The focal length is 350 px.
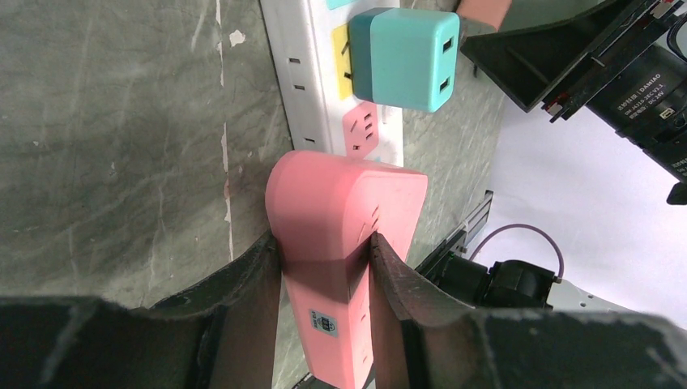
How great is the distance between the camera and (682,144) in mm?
237

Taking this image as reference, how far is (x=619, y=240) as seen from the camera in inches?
24.76

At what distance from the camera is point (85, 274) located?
0.129m

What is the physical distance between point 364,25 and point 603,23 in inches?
7.00

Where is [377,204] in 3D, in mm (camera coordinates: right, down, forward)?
(14, 3, 138)

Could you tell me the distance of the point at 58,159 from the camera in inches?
4.43

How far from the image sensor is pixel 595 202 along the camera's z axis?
0.635 metres

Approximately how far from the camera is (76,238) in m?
0.123

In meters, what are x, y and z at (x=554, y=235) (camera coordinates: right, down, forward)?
(0.425, 0.078, 0.696)

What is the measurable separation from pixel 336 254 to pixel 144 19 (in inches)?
4.18

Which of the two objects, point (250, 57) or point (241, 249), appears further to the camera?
point (241, 249)

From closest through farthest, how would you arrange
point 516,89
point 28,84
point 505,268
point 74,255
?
point 28,84
point 74,255
point 516,89
point 505,268

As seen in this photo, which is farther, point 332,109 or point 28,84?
point 332,109

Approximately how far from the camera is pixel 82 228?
124 mm

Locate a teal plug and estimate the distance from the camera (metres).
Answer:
(405,57), 0.152 metres

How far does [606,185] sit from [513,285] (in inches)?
12.96

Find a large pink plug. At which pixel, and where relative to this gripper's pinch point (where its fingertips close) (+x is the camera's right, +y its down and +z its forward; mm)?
(348, 194), offset (8, -18, -40)

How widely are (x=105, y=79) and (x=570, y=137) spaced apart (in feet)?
2.340

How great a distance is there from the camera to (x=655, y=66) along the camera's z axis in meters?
0.233
